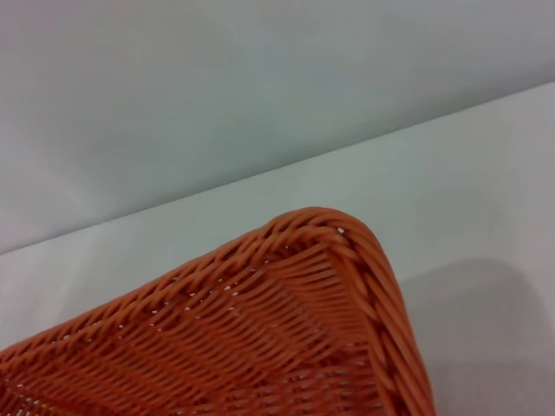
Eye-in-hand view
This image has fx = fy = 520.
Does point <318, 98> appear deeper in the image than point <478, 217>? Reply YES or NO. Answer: YES
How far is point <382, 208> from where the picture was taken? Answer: About 0.390 m from the camera.
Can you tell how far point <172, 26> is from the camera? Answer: 0.394 m from the camera.
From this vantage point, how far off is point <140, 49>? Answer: About 0.414 m from the camera.
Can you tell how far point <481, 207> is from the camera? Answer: I'd estimate 0.346 m.
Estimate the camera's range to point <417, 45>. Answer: Somewhere near 0.389 m.
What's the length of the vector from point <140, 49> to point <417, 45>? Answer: That's roughly 0.212 m.
